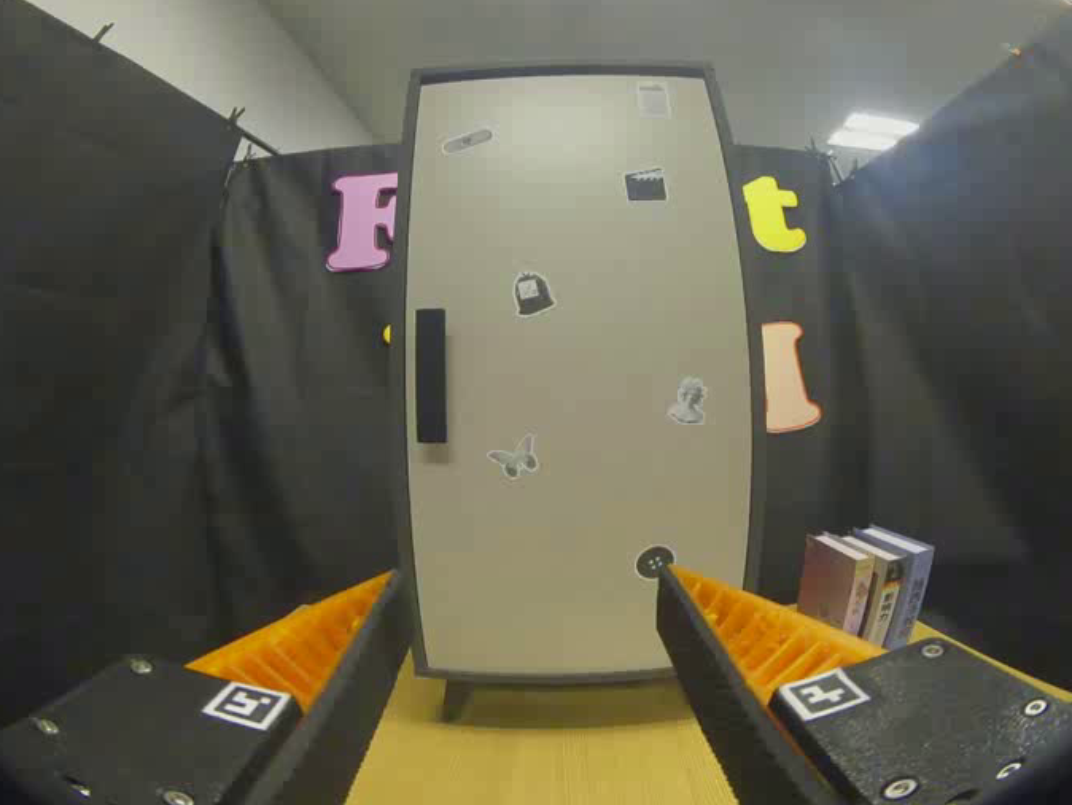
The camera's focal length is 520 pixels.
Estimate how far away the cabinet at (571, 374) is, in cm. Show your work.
Actual size ≈ 33.8 cm
Edges: (404, 377), (755, 371)
Size in the image = sqrt((755 - 404)^2 + (377 - 371)^2) = 351 px
Depth = focal length * actual size / size in the image = 520 * 33.8 / 351 = 50.1 cm
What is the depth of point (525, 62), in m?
0.51
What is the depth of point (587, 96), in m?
0.51
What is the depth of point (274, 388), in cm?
122.9
